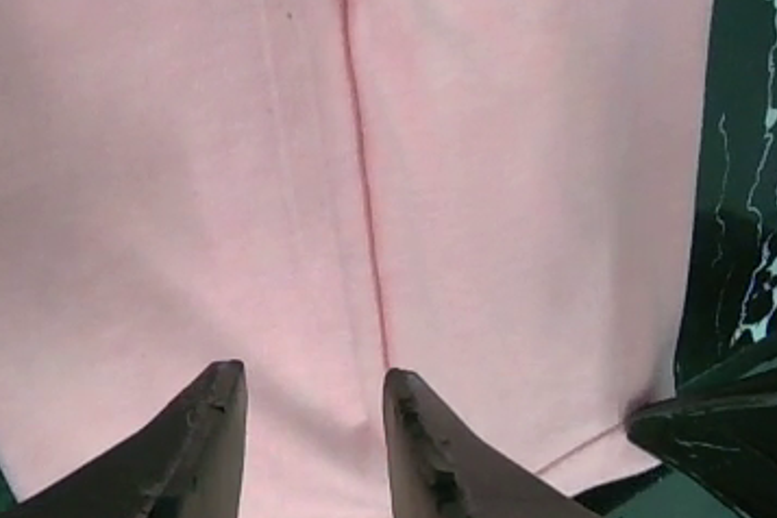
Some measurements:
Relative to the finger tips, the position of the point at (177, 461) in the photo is lower.
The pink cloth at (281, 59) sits 0.076m from the gripper's fingertips.
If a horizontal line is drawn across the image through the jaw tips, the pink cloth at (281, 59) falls above it.
